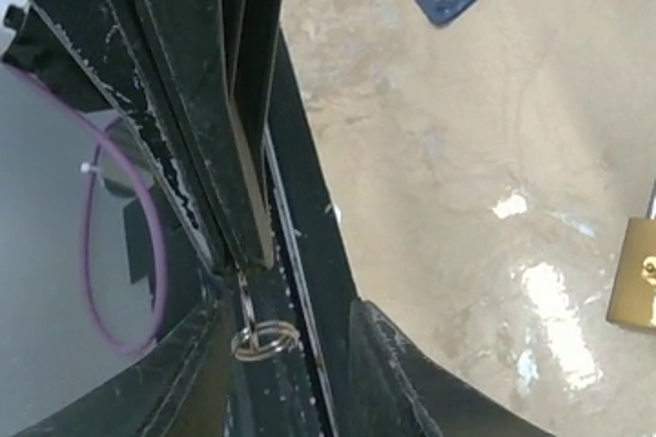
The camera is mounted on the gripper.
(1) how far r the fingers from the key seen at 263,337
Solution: 1.5 cm
